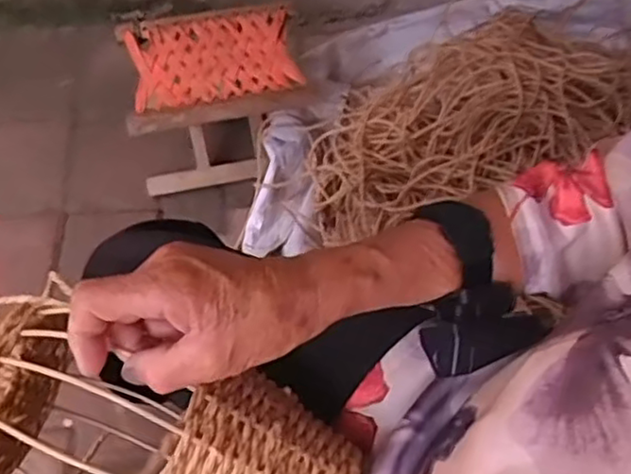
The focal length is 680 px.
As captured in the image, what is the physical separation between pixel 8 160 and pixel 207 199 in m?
0.334

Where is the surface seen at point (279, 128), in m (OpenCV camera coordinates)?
(-0.060, -0.180, 1.127)

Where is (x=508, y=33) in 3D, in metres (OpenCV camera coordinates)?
(0.334, -0.352, 1.161)

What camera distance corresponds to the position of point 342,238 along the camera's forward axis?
1.110 metres

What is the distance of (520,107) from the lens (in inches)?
40.61

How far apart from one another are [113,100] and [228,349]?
105.2 cm

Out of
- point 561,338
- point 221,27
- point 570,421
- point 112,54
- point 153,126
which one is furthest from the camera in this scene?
point 112,54

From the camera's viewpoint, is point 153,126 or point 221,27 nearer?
point 153,126

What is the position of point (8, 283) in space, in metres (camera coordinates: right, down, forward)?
(-0.454, 0.069, 1.013)

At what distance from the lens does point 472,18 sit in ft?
4.520

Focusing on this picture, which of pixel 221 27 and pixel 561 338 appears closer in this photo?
pixel 561 338

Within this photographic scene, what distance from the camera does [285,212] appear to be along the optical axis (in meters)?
1.089

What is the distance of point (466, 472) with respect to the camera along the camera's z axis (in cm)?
30.4

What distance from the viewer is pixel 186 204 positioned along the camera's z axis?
116.3 cm

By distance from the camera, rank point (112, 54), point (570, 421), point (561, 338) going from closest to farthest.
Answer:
point (570, 421) → point (561, 338) → point (112, 54)

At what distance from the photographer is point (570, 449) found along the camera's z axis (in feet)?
0.897

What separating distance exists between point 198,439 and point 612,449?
0.653 ft

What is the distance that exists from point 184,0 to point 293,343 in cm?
115.1

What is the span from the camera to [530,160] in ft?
3.320

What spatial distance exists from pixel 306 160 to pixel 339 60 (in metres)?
0.356

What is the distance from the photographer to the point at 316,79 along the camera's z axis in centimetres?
124.5

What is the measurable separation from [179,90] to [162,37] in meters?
0.133
